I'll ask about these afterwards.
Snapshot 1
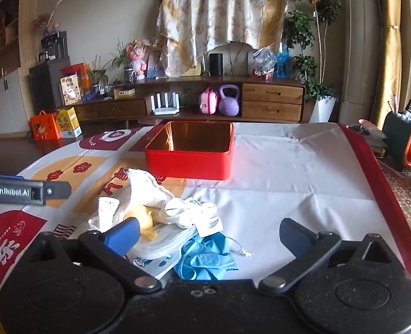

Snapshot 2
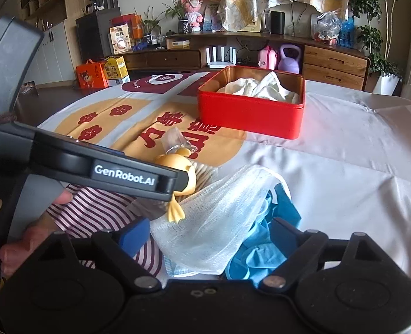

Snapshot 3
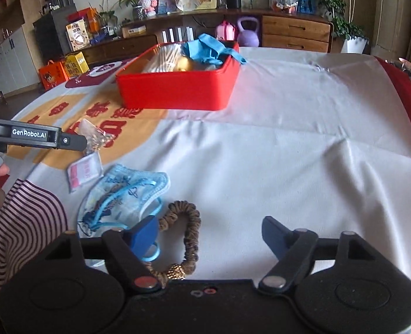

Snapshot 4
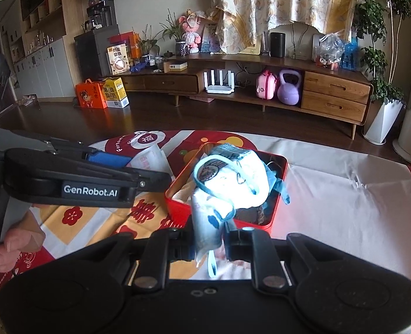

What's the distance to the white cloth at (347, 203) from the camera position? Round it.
37 cm
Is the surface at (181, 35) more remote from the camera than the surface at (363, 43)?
Yes
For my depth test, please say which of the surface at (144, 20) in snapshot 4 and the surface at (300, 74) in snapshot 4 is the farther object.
The surface at (144, 20) in snapshot 4
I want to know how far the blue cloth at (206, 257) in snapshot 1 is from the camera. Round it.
24 cm
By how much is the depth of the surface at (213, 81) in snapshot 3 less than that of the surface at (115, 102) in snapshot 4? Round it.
178 cm
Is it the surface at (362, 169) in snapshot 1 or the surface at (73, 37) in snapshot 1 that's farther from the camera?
The surface at (73, 37) in snapshot 1
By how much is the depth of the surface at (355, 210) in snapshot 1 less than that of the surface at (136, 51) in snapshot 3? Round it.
129 cm
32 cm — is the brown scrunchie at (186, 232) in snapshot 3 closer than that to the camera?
Yes
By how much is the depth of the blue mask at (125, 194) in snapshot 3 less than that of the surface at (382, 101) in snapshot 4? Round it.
87 cm
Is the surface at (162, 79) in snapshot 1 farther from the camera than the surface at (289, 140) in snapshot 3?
Yes
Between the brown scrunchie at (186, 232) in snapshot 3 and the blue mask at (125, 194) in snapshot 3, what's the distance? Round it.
7 cm
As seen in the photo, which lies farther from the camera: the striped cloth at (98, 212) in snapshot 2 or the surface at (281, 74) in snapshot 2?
The surface at (281, 74) in snapshot 2
